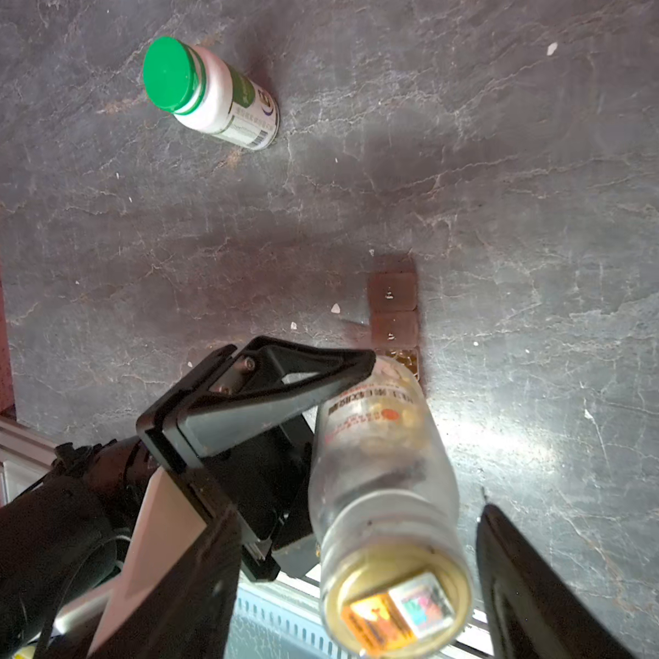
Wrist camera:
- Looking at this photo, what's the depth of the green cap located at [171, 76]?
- 24.0 centimeters
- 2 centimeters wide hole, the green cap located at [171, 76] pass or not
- nope
